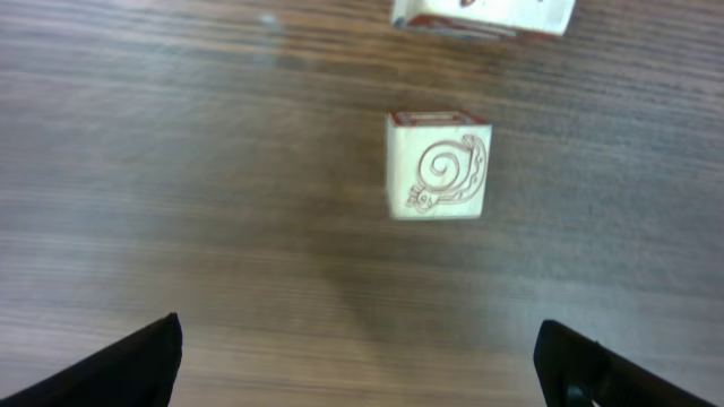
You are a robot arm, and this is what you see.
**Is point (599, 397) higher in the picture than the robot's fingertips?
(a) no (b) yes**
a

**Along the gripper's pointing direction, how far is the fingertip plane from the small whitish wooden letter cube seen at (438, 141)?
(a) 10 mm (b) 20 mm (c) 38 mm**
c

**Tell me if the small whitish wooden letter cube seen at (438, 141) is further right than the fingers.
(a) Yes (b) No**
a

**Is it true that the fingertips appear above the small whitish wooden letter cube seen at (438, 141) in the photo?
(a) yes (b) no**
b

